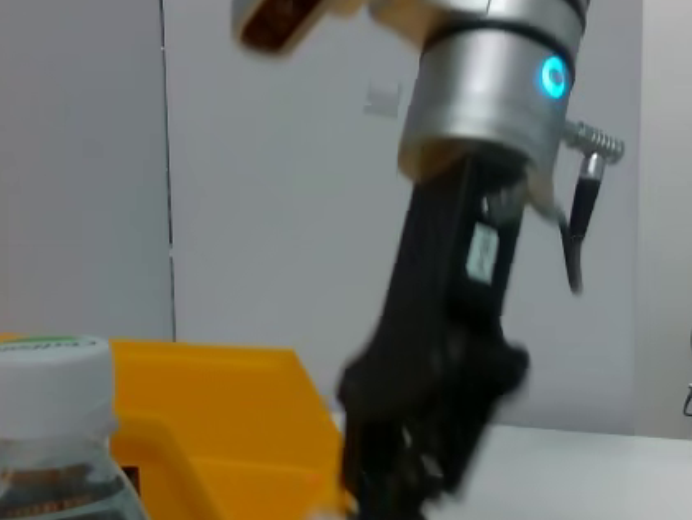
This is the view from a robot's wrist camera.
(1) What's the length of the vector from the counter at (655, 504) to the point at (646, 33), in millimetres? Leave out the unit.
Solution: 2029
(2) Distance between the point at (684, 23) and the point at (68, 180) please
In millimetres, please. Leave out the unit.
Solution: 2013
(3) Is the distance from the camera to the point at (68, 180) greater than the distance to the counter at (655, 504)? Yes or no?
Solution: Yes.
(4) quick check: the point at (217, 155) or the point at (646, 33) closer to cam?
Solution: point at (217, 155)
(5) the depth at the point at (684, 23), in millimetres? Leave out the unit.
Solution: 2436
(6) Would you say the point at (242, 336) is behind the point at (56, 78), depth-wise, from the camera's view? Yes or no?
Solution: Yes.
